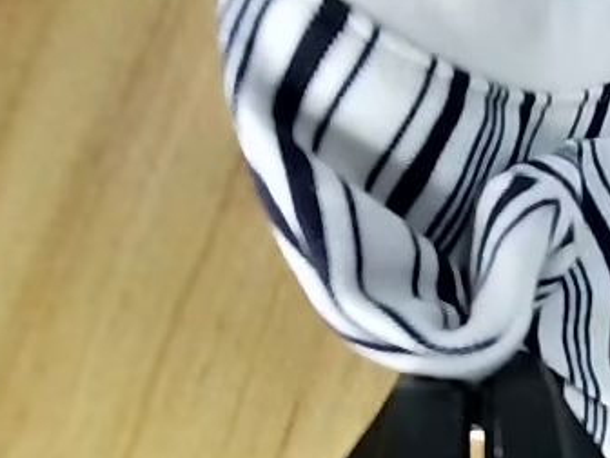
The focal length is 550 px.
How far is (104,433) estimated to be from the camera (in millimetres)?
109

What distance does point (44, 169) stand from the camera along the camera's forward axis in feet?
0.365

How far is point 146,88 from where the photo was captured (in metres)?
0.114

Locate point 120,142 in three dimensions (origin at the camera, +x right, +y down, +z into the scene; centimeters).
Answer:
(-3.2, -1.5, 11.3)

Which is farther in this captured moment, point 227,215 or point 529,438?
point 227,215

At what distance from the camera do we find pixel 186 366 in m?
0.112

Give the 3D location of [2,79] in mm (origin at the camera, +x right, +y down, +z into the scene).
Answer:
(-49, -24, 111)

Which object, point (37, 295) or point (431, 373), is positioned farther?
point (37, 295)

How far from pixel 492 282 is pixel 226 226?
0.053m

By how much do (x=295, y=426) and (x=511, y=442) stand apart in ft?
0.204

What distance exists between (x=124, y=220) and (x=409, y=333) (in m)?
0.059

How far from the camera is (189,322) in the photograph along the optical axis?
0.368 ft

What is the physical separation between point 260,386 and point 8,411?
42mm

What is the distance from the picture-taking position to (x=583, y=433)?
62 mm

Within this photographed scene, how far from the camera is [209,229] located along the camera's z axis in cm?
11.3

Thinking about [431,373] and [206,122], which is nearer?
[431,373]

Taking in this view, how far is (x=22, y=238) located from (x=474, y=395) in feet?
0.271

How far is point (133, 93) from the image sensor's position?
0.374 feet

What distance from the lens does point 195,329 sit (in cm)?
11.2

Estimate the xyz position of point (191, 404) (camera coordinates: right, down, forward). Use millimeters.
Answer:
(-22, 35, 112)
